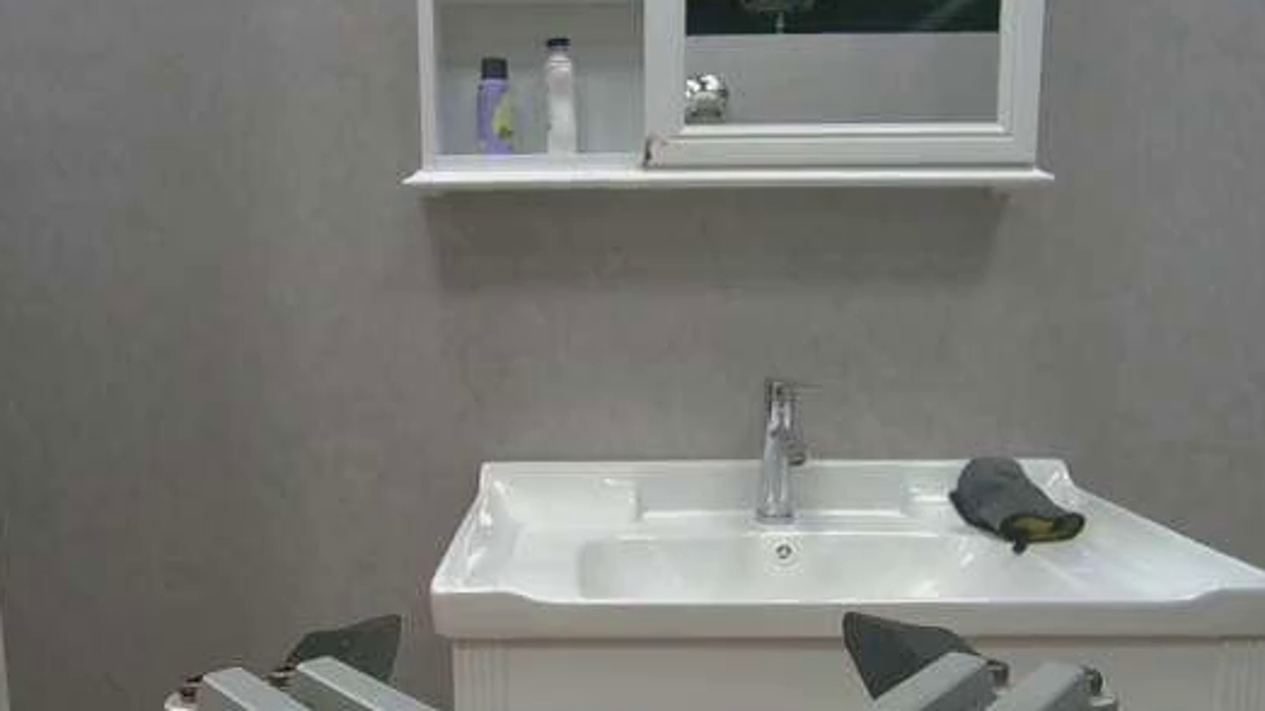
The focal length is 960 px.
<question>Give me the longest visible dimension of the dark towel. Use millimetres.</question>
<answer>138</answer>
<question>What's the z-distance of the white bottle at (559, 93) from the camera, in millimetres?</question>
<answer>1148</answer>
<question>How far apart, point to point, are the white bottle at (559, 93) and the purple bottle at (494, 110), in millimetres?</question>
<answer>82</answer>
<question>the depth at the white washbasin, in millimetres?</question>
<answer>1131</answer>
